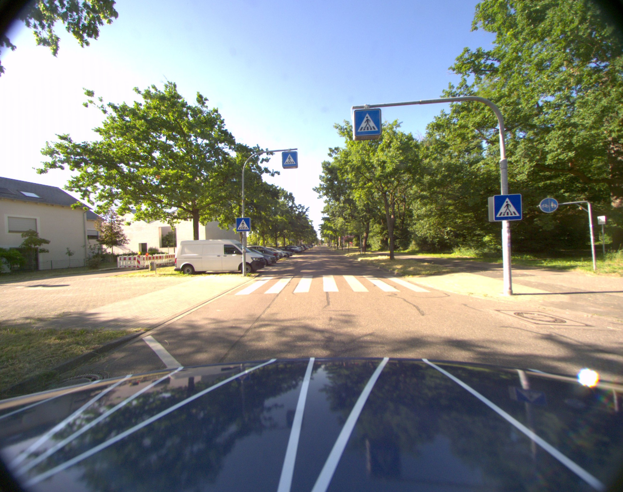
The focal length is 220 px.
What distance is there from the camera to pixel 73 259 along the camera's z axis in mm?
24639

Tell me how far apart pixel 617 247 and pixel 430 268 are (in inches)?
478

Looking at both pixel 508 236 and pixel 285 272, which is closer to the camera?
pixel 285 272

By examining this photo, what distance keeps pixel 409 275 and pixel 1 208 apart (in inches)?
1359

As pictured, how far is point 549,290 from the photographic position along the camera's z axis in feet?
23.4

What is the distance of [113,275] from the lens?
14.4 metres

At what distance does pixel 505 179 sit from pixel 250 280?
2018 centimetres

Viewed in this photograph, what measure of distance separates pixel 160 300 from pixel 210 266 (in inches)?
208

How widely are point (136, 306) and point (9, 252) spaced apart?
23.3m

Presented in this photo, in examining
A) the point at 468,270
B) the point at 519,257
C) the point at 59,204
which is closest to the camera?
the point at 468,270

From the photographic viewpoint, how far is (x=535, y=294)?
667 centimetres

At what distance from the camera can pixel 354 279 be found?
10.4 meters

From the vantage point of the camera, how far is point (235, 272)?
12.6m

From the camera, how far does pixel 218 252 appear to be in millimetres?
12695

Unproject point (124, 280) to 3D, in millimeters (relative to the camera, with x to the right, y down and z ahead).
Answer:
(-10209, 1749, 11846)

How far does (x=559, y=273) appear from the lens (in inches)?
381

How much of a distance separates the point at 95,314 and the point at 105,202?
13939 mm

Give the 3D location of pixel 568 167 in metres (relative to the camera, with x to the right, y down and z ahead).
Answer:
(14.29, -4.52, 12.24)

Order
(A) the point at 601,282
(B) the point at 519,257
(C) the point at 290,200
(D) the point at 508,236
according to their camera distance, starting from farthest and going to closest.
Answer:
(C) the point at 290,200, (D) the point at 508,236, (B) the point at 519,257, (A) the point at 601,282

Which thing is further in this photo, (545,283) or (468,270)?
(468,270)

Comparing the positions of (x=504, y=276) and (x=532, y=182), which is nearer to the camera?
(x=504, y=276)

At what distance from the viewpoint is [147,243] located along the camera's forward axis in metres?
50.1

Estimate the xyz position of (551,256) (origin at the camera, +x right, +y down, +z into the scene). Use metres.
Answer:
(17.76, 0.61, 16.30)
